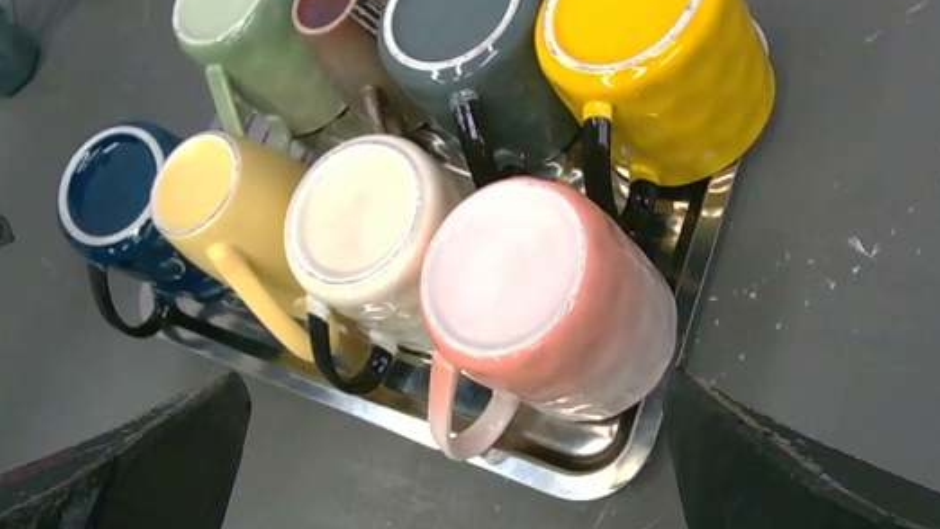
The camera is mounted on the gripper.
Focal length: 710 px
The bright yellow mug at column 650, row 47, left or right of the fingertips, and how much, in cm?
=> right by 7.3
how far till the fingertips are even with the blue mug at column 107, row 179
Give it in cm.
=> 22.0
Could you tell me how far to the left or right the pink mug at column 548, row 304 is from the fingers, in cm?
=> right by 3.1
Q: lateral offset of the blue mug at column 107, row 179 from the end effector's fingertips. Give it in cm.
=> left by 20.0
find the forward offset of the pink mug at column 548, row 304 from the fingertips along the approach axis
Give it in cm.
=> 7.9
Compute the lateral displacement of the green mug at column 235, row 29 from the center of the fingertips. Give it in cm.
=> left by 12.6
